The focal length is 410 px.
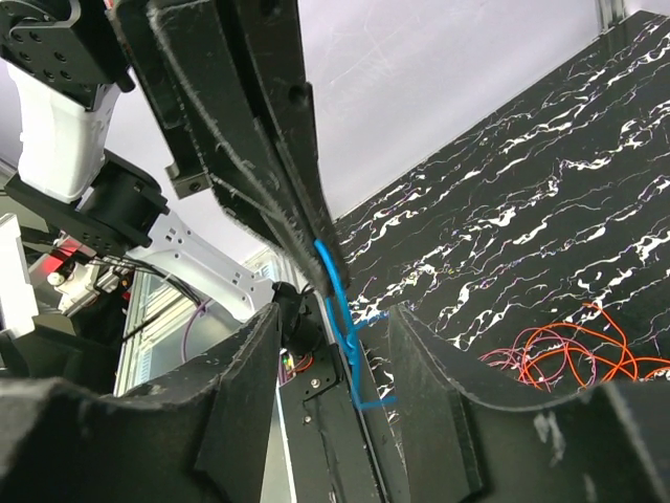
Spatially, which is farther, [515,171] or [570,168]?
[515,171]

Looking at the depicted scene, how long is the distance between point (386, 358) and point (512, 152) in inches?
15.99

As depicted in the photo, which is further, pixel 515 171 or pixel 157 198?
pixel 515 171

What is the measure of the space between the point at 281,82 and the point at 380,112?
683 millimetres

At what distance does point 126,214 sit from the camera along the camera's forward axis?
441 mm

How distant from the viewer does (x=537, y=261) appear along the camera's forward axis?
22.01 inches

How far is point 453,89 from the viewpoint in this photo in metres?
0.80

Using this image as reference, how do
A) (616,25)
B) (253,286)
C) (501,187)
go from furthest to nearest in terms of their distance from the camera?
(616,25) → (501,187) → (253,286)

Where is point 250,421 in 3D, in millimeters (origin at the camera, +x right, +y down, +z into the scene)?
(-18, 33, 81)

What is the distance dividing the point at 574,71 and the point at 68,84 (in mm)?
779

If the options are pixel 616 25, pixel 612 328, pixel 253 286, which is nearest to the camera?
pixel 612 328

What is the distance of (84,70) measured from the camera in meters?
0.24

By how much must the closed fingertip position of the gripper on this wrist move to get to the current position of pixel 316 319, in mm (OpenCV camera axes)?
(-36, 88, 551)

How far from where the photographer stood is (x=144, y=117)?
0.70 m

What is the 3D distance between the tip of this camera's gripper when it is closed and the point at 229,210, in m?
0.09

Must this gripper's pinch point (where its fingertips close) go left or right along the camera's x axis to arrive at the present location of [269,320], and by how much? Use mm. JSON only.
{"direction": "left", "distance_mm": 19}

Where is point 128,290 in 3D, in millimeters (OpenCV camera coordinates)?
(-735, 121, 1419)

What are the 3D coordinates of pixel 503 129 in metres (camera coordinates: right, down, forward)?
(0.296, -0.228, 0.737)

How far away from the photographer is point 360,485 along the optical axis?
52.0 centimetres

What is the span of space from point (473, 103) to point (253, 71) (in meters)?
0.76

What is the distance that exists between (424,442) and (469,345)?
0.50 m

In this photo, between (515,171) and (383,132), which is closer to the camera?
(515,171)

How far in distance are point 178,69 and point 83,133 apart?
23.2cm

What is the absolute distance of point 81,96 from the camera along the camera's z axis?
10.75 inches

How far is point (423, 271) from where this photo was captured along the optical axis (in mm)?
659

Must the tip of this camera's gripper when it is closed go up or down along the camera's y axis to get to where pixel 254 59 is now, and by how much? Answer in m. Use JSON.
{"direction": "up", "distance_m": 0.091}

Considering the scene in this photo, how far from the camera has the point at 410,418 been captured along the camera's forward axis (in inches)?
3.45
